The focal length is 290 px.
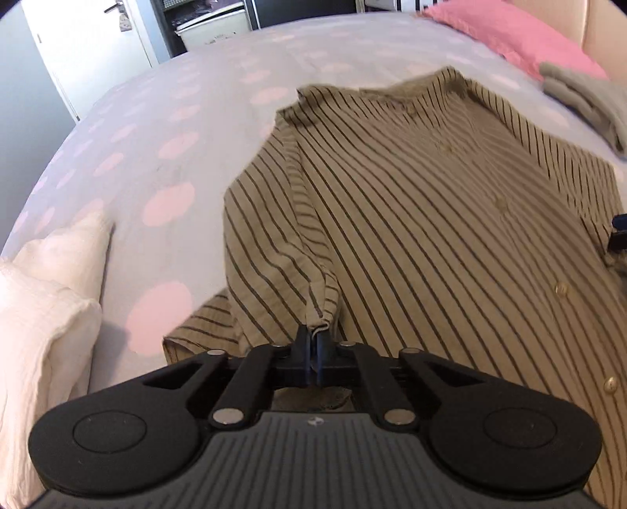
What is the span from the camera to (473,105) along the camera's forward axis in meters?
0.354

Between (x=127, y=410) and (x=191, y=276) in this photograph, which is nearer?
(x=127, y=410)

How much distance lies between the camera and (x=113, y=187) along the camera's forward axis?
357 millimetres

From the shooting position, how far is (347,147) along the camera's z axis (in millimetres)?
302

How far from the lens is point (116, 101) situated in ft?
2.258

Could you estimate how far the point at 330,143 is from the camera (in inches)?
12.18

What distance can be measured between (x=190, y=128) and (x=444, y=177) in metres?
0.406

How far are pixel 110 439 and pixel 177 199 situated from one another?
12.30 inches

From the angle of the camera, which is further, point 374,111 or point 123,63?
point 123,63

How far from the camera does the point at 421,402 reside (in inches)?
2.72

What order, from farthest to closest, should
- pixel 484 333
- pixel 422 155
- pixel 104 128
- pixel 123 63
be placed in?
pixel 123 63 → pixel 104 128 → pixel 422 155 → pixel 484 333

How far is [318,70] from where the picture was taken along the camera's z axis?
1.697 feet

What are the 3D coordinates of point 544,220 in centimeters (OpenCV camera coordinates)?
(21.5, -3.4, 21.8)

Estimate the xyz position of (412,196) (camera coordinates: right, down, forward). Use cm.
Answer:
(8.0, -5.3, 24.5)

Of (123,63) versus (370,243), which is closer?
(370,243)

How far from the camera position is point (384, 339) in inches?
6.69

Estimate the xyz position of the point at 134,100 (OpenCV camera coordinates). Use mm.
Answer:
(-555, -460, 629)

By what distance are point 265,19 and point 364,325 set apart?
2.036 meters

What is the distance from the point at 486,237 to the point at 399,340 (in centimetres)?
11.9

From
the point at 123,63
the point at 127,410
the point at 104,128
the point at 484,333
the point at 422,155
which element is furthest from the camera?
the point at 123,63

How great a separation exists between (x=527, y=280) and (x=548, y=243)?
0.056m

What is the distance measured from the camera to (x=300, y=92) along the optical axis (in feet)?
1.107

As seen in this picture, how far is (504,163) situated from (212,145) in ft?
1.238
